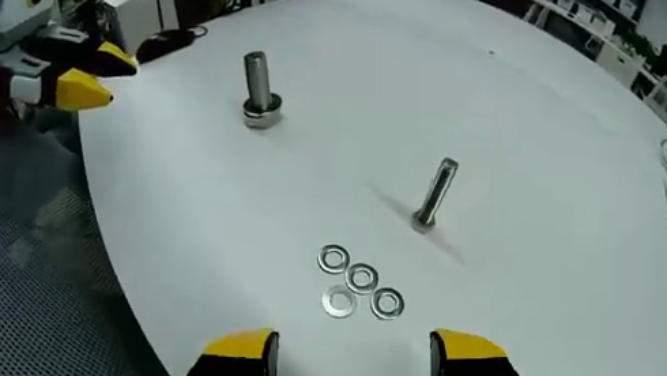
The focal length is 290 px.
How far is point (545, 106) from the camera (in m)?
0.317
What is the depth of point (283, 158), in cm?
22.5
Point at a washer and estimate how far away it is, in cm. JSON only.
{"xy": [338, 290], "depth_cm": 16.5}
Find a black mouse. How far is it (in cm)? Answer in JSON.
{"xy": [162, 42], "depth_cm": 35.9}
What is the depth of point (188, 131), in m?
0.246
